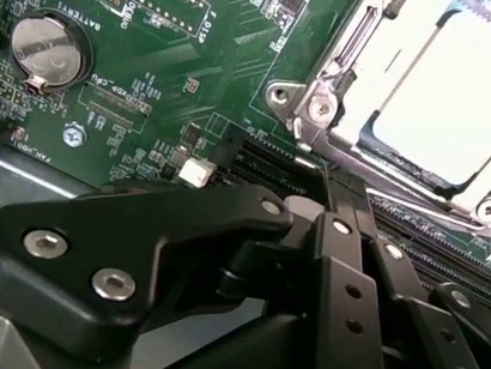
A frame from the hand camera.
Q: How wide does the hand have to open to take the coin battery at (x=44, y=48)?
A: 2.3 cm.
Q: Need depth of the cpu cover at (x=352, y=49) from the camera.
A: 13.6 cm.
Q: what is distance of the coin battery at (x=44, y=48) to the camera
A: 13.6 cm.
